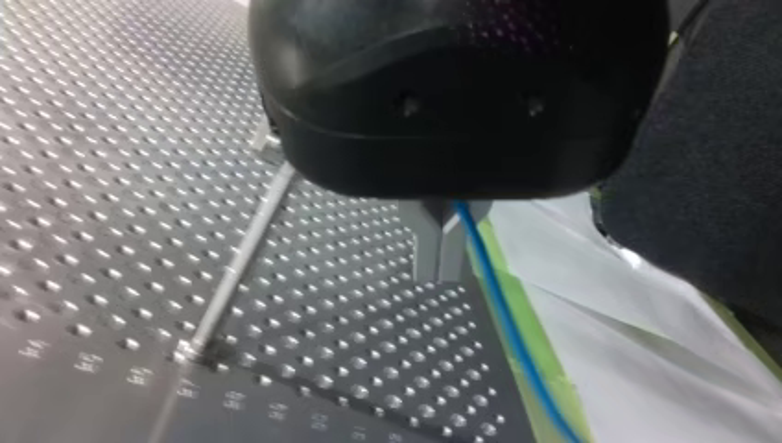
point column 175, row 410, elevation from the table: 0 mm
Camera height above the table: 193 mm
